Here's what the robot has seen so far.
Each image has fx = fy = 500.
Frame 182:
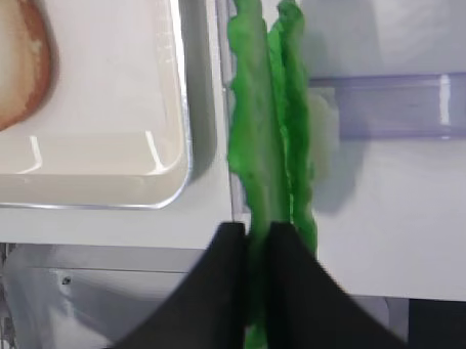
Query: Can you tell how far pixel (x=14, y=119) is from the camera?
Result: Roughly 27.7 centimeters.
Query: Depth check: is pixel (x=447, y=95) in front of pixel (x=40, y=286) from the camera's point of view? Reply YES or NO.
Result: YES.
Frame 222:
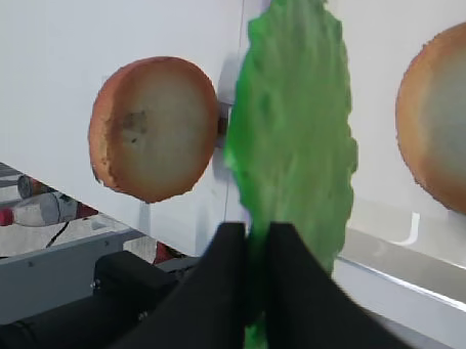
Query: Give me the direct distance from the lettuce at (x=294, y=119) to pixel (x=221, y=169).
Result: Roughly 23.6 centimeters.
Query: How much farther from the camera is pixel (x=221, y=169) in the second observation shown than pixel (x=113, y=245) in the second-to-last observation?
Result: 5.0 centimeters.
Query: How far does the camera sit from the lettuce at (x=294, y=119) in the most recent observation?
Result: Roughly 13.3 centimeters.
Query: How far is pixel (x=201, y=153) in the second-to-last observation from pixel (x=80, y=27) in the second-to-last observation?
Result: Roughly 9.3 centimeters.
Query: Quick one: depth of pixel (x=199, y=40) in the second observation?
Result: Roughly 36.6 centimeters.
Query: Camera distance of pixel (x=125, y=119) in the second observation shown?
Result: Roughly 29.2 centimeters.
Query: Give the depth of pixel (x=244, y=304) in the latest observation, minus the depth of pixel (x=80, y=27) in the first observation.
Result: -15.8 centimeters.
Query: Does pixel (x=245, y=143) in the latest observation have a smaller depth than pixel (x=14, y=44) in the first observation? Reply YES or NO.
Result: YES.
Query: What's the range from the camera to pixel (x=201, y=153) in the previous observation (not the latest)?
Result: Roughly 28.4 centimeters.
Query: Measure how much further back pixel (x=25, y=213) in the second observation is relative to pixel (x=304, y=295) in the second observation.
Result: Roughly 87.6 centimeters.
